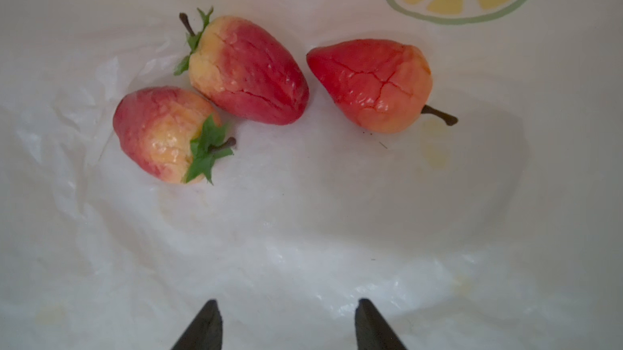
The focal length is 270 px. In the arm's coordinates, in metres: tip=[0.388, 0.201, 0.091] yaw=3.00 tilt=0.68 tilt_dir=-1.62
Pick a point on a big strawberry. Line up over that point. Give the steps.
Big strawberry: at (243, 68)
Going straight down, the gripper lands at: (292, 274)
Gap right in the image ≈ -0.022 m
Gap up in the image ≈ 0.106 m
Image right, in the arm's axes = (cos(yaw), sin(yaw)) = (cos(3.00), sin(3.00)) = (-0.990, 0.141)
Image up, in the arm's axes = (-sin(yaw), cos(yaw)) = (-0.141, -0.990)
Move = gap right · image right + gap up · image up = -0.022 · (-0.990, 0.141) + 0.106 · (-0.141, -0.990) = (0.007, -0.108) m
Goal = tip + move = (0.388, 0.201) + (0.007, -0.108) = (0.395, 0.093) m
Distance to move = √(0.007² + (-0.108)²) = 0.108 m
Lined up before moving (within 0.02 m)? 0.108 ≥ 0.02, so no
